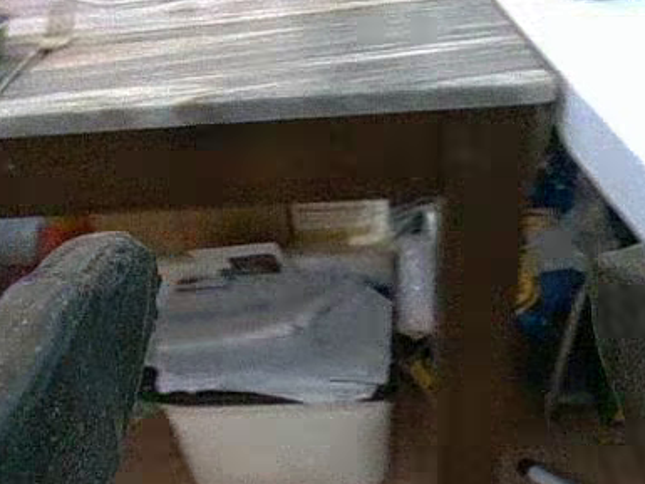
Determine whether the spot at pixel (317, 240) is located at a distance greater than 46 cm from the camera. Yes
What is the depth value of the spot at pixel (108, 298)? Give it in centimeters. I'd estimate 8.3 cm.
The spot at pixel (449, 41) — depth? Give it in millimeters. Somewhere near 500 mm.
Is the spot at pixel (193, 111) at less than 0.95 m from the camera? Yes
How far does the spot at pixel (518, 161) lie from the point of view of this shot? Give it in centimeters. 45.3 cm, roughly.
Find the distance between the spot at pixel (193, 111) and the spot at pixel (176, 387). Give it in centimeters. They're about 55.0 cm apart.
